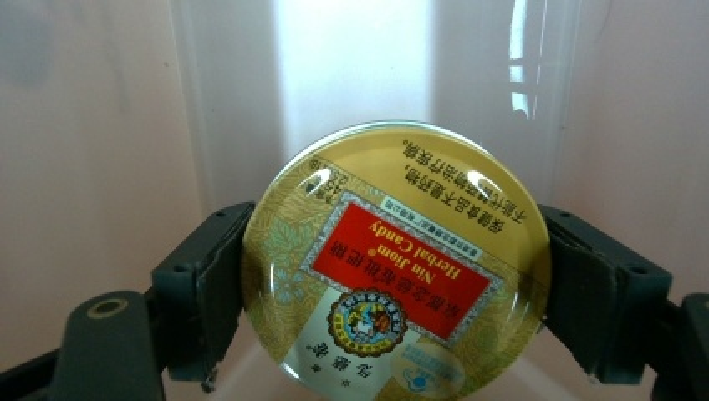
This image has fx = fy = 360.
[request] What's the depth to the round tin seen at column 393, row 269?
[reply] Around 0.071 m
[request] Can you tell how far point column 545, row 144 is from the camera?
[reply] Around 0.143 m
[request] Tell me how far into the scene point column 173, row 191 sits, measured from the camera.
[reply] Around 0.149 m
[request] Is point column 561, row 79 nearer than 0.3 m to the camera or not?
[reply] Yes
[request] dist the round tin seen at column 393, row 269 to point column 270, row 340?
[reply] Around 0.031 m
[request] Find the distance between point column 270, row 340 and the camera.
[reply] Around 0.077 m
